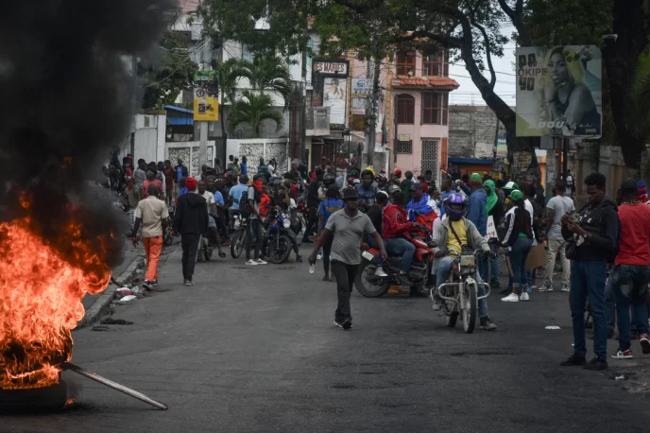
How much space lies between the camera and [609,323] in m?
12.3

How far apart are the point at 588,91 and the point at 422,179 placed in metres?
4.72

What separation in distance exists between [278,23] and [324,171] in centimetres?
825

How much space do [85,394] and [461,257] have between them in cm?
584

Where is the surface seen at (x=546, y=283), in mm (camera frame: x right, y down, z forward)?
(3748, 1127, 17518)

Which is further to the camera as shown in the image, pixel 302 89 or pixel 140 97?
pixel 302 89

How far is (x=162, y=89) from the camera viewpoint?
38368mm

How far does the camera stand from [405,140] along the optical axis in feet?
258

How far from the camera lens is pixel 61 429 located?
7.09 metres

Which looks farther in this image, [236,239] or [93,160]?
[236,239]

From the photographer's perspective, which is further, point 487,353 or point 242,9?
point 242,9

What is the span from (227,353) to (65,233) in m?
3.37

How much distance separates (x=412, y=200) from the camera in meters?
18.8

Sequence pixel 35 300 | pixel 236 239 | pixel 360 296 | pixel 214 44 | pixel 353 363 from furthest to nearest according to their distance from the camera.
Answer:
pixel 214 44
pixel 236 239
pixel 360 296
pixel 353 363
pixel 35 300

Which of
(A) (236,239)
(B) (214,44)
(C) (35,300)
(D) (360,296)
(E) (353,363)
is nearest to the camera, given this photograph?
(C) (35,300)

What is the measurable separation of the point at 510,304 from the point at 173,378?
7556mm

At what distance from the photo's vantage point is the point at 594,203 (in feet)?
34.2

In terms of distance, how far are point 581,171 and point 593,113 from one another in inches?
679

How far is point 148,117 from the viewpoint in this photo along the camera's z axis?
1580 inches

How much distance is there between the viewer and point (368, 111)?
1929 inches

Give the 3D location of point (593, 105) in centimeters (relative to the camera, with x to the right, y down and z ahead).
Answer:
(636, -263, 2452)

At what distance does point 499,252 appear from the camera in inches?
652

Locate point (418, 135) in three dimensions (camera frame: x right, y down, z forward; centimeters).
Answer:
(707, -614, 7878)
